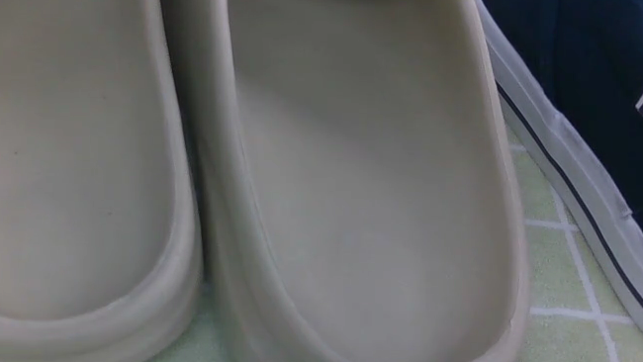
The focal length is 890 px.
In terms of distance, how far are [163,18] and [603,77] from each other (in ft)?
0.539

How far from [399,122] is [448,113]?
19 millimetres

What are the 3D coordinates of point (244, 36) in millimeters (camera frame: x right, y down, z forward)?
(-30, -57, 355)

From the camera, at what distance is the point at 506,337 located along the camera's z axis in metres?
0.281

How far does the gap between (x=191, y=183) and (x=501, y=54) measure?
160mm

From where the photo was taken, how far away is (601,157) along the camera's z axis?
0.342m

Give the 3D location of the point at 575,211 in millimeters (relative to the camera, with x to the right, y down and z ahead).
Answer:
(101, 12, 366)

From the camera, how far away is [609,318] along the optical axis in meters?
0.339

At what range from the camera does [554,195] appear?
0.379 m

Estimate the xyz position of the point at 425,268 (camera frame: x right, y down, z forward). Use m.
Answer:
(0.036, 0.030, 0.307)

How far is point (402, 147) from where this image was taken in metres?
0.335

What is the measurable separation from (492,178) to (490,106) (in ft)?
0.085

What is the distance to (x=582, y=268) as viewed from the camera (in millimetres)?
356

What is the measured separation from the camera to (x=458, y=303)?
11.73 inches

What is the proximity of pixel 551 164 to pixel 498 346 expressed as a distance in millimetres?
119

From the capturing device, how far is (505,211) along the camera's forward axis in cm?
30.8

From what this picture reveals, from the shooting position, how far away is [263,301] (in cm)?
25.4

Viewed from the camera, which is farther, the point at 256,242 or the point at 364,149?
the point at 364,149

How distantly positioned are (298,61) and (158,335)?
13.3 cm

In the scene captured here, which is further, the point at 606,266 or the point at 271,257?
the point at 606,266

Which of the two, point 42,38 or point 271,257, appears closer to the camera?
point 271,257
